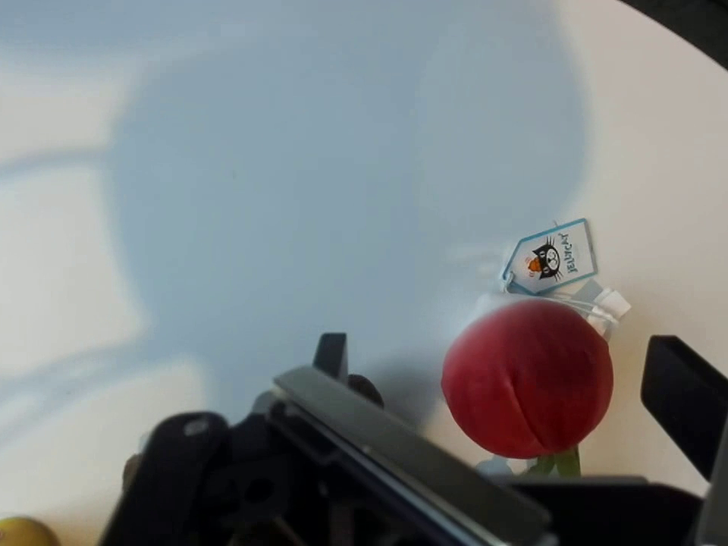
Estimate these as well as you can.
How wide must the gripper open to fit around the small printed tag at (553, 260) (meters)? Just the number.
0.031
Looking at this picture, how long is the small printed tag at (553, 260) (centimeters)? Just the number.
4.9
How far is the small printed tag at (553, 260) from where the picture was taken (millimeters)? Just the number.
293
